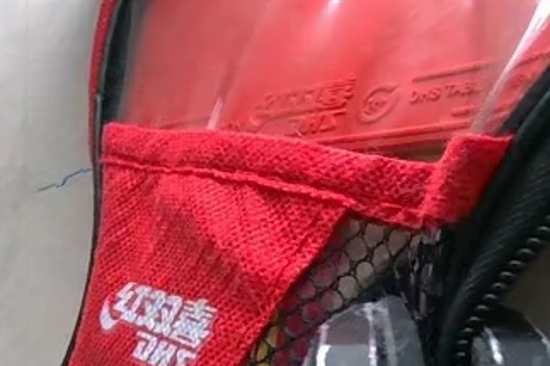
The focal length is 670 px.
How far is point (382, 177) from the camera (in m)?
0.097
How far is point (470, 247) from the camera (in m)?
0.085
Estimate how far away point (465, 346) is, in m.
0.082
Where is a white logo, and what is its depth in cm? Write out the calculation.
Pixel: (172, 325)
Opposite edges: (136, 359), (169, 294)
Size in the image = sqrt((169 - 136)**2 + (359 - 294)**2) = 73 px
Real size ~ 1.4 cm
Depth = focal length * real size / size in the image = 670 * 1.4 / 73 = 12.8 cm
